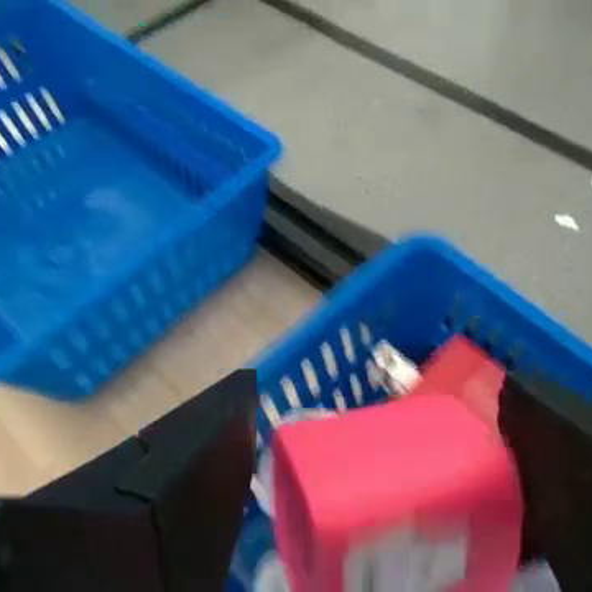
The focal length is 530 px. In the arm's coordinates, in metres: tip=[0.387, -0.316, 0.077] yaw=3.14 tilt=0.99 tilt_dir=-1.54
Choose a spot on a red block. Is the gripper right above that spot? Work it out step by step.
Red block: at (397, 469)
Spot straight below the gripper: (375, 391)
Offset right in the image ≈ 0.002 m
Offset up in the image ≈ -0.018 m
Image right, in the arm's axes = (cos(yaw), sin(yaw)) = (cos(3.14), sin(3.14)) = (-1.000, 0.002)
Image up, in the arm's axes = (-sin(yaw), cos(yaw)) = (-0.002, -1.000)
Move = offset right × image right + offset up × image up = 0.002 × (-1.000, 0.002) + (-0.018) × (-0.002, -1.000) = (-0.002, 0.018) m
Goal = tip + move = (0.387, -0.316) + (-0.002, 0.018) = (0.385, -0.298) m
Length of the move = √((-0.002)² + 0.018²) = 0.018 m
Lined up (within 0.02 m)? 0.018 < 0.02, so yes
